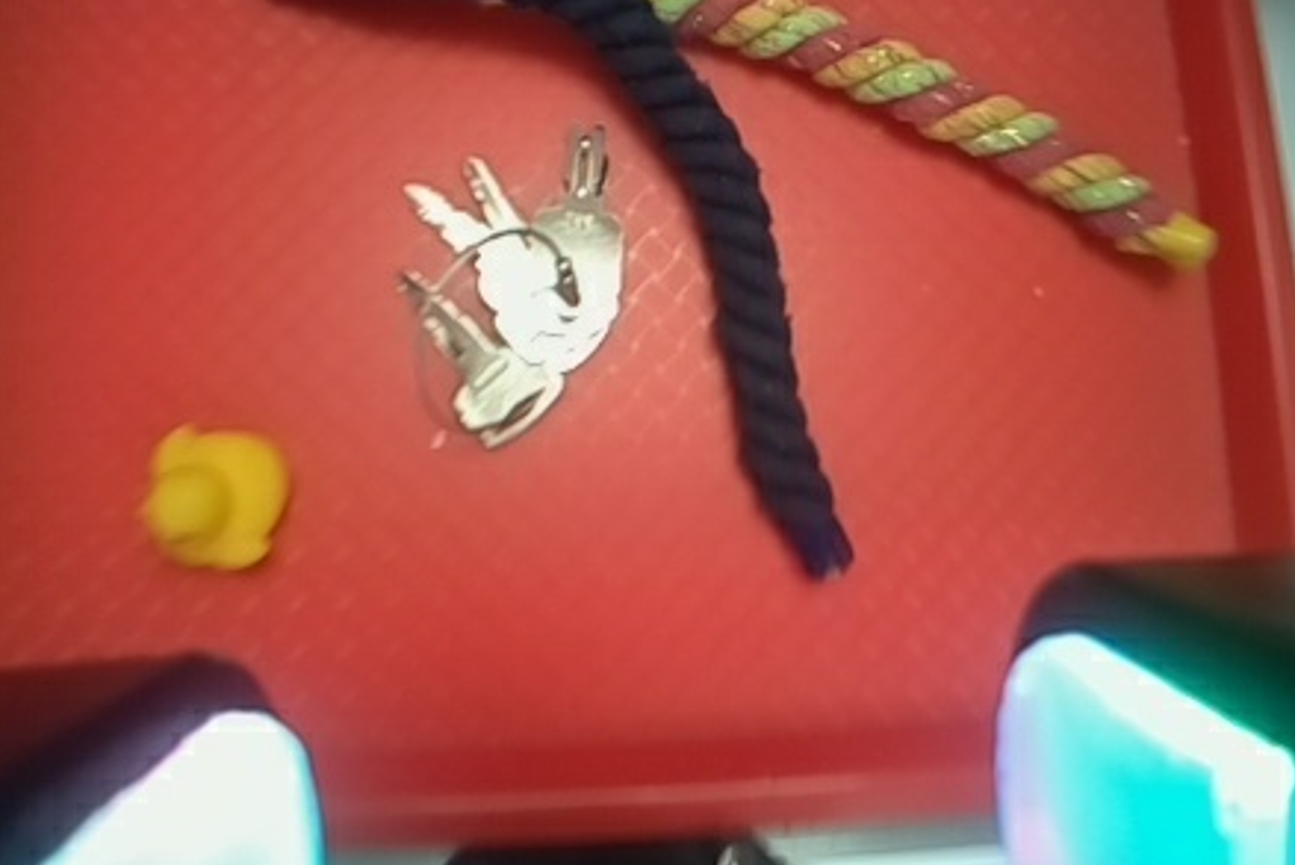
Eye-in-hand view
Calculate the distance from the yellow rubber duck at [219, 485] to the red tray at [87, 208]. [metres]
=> 0.082
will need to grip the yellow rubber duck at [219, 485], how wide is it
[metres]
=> 0.029
